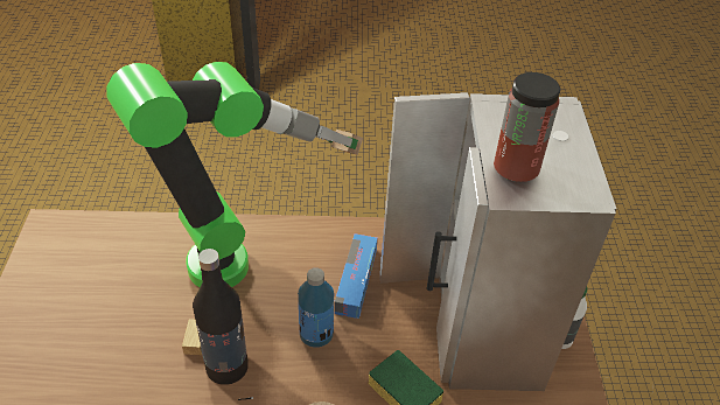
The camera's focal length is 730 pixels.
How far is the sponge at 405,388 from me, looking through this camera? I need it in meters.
1.26
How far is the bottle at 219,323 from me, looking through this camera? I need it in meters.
1.17
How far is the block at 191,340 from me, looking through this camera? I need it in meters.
1.33
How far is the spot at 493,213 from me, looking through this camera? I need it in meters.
0.99
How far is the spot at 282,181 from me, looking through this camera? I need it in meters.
2.69
